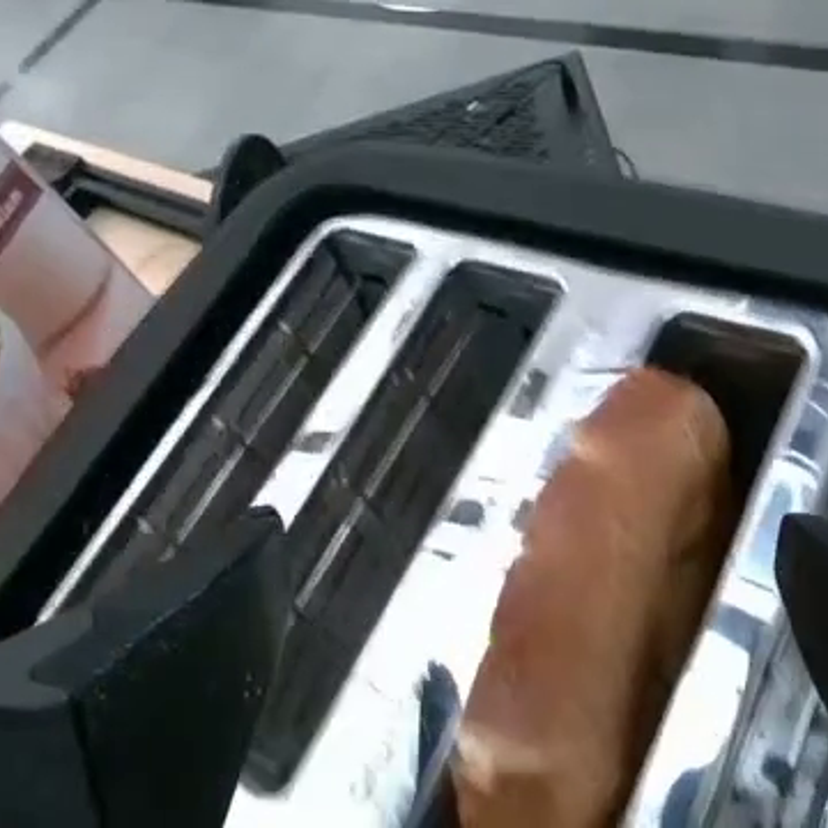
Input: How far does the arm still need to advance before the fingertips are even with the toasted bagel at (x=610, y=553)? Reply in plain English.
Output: Along the tool axis, the toasted bagel at (x=610, y=553) sits beyond the tool tip by 11 mm.
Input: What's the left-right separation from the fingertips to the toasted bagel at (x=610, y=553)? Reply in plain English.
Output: The lateral shift required before the jaws line up with the toasted bagel at (x=610, y=553) is 13 mm to the right.
